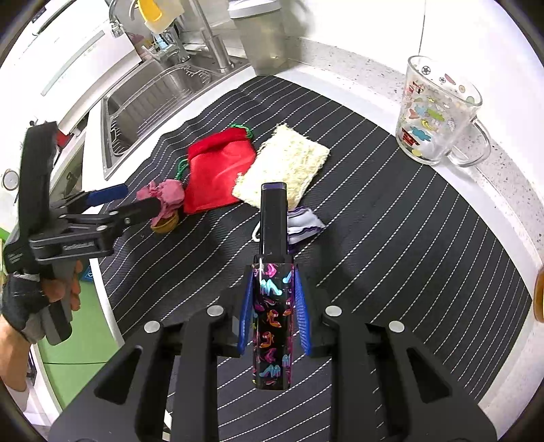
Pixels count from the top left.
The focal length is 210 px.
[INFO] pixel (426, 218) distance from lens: 178mm
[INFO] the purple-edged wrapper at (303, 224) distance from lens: 182mm
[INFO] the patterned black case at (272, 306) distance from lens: 105mm
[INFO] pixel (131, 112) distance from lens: 495mm
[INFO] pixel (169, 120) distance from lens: 331mm
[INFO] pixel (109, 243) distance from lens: 118mm
